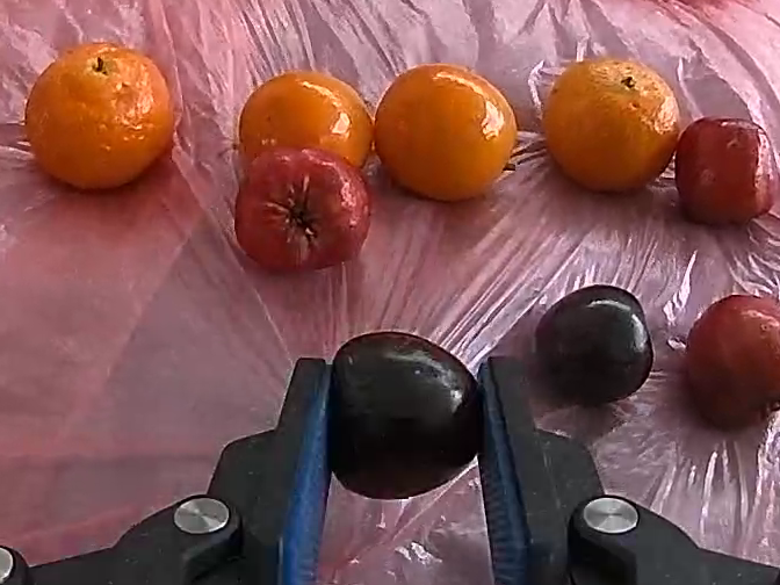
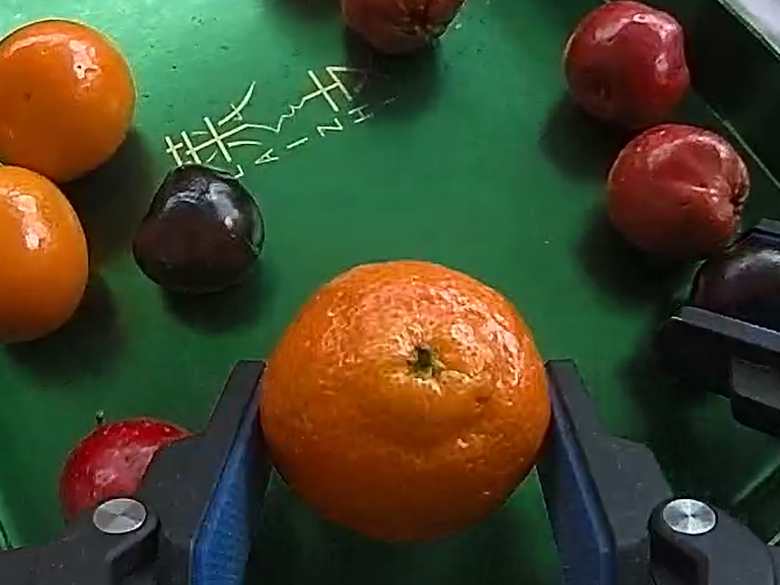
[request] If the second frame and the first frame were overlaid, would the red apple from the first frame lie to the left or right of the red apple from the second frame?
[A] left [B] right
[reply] [A]
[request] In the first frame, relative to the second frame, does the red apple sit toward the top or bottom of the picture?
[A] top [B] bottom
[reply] [B]
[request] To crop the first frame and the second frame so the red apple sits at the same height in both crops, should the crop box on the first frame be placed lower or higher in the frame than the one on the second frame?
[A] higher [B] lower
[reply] [B]
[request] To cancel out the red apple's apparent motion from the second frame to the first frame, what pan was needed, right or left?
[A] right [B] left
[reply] [B]
